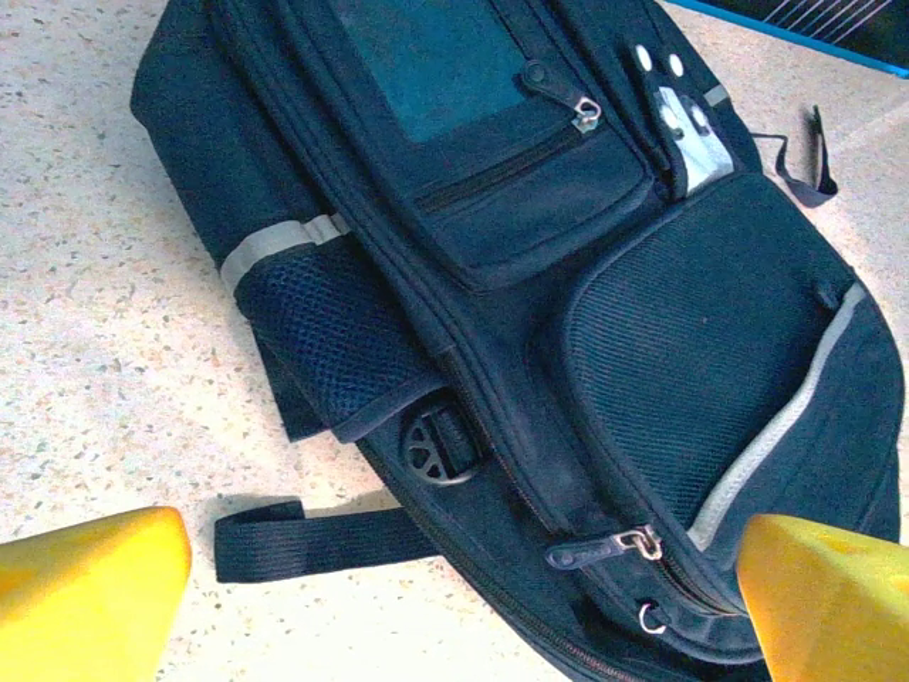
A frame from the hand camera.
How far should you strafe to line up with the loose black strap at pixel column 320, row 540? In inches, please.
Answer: 2.6 in left
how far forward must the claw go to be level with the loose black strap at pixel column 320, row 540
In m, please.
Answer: 0.114 m
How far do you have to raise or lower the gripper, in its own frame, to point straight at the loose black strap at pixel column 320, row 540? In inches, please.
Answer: 4.9 in down
